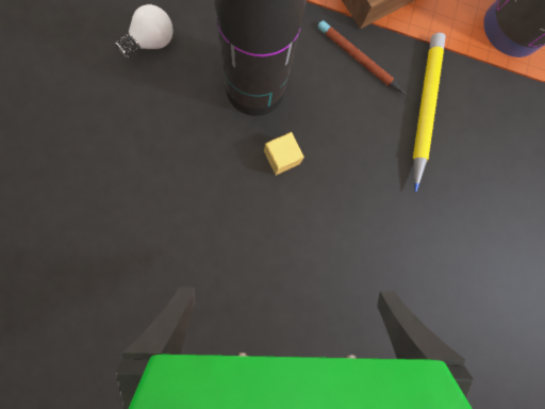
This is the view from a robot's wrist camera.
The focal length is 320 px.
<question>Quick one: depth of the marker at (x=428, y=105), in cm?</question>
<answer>27.5</answer>
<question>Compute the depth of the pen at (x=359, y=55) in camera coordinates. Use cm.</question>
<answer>28.3</answer>
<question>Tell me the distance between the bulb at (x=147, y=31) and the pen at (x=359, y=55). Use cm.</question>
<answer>17.8</answer>
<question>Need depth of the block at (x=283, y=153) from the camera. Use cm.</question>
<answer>24.9</answer>
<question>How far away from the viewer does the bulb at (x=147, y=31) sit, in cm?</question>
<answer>25.0</answer>
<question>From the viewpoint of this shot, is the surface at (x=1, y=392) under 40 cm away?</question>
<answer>yep</answer>
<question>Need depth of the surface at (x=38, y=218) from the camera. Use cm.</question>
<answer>24.9</answer>
